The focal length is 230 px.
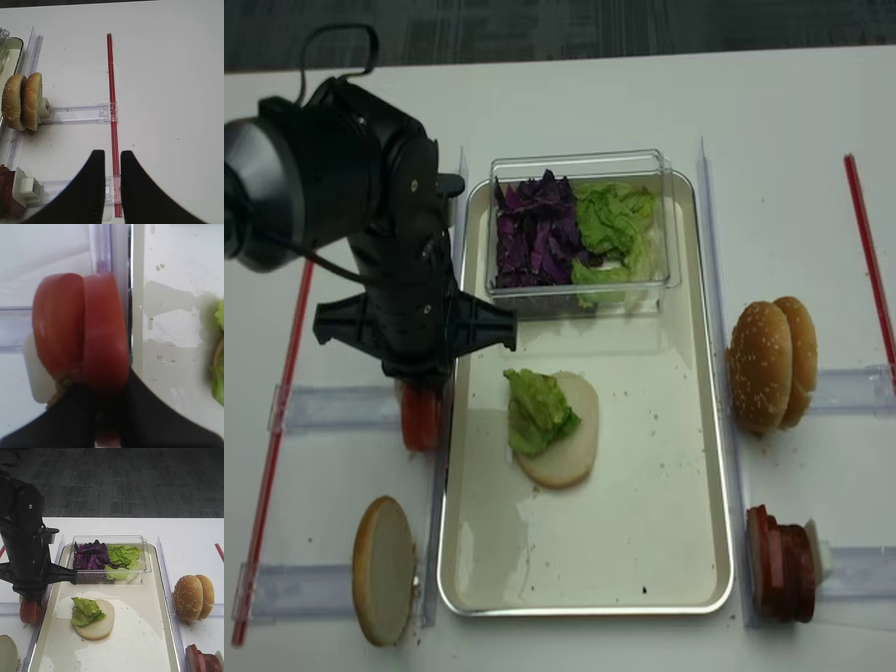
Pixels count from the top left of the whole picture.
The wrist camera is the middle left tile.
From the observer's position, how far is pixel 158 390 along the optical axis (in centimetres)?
17.8

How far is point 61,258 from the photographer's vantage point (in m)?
0.144

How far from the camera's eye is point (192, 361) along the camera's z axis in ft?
0.546

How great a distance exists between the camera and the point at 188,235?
0.439 feet

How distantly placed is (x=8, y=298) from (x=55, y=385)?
0.084 meters

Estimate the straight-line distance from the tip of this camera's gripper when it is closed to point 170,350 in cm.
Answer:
6.1

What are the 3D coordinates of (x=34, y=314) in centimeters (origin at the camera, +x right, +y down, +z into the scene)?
(-3.1, -0.9, 9.2)

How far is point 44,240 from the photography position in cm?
14.0

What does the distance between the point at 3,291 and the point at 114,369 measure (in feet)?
0.357

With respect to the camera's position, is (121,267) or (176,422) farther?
(121,267)

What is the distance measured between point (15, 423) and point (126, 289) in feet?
0.489

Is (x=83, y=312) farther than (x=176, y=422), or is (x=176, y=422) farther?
(x=83, y=312)

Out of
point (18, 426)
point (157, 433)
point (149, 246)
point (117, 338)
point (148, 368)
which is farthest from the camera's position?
point (18, 426)

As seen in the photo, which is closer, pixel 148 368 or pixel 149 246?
pixel 149 246

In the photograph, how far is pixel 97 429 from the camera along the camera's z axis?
0.103 metres

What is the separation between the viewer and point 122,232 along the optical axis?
0.136 meters

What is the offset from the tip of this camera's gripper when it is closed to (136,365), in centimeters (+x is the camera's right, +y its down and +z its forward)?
(2.0, 0.0, 4.8)

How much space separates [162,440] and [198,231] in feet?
0.400

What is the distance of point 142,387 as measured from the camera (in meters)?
0.090

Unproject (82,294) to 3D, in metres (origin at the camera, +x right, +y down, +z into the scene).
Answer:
(-0.013, -0.019, 0.101)

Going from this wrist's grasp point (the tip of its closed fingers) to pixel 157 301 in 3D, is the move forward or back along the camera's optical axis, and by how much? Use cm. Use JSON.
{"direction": "forward", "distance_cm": 2.8}

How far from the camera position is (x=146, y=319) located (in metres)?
0.156

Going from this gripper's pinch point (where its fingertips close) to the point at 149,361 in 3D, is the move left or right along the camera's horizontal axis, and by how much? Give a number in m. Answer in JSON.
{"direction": "right", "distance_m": 0.030}

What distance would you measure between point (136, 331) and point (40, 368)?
0.079 meters

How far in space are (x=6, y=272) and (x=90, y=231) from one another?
6.2cm

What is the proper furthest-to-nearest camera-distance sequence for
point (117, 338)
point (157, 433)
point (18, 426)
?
1. point (18, 426)
2. point (117, 338)
3. point (157, 433)

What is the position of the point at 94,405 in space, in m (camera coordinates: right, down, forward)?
(-0.007, 0.028, 0.092)
